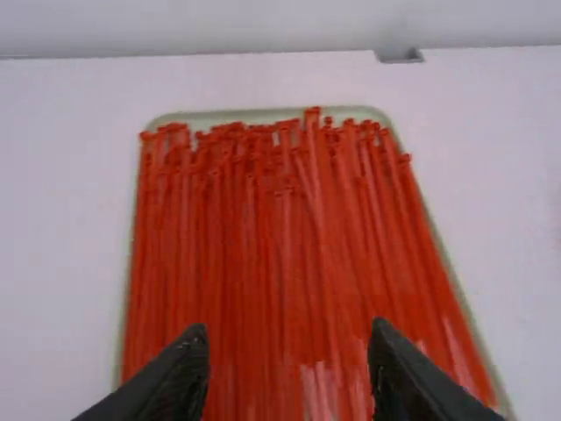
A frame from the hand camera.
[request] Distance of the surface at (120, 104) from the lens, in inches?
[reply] Around 14.8 inches
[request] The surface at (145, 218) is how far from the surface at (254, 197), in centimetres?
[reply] Around 9.6 centimetres
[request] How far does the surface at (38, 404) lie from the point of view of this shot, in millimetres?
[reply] Around 219 millimetres
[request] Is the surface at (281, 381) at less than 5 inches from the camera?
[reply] No
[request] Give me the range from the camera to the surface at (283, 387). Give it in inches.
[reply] Around 9.1 inches
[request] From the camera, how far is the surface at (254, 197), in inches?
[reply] Around 12.2 inches
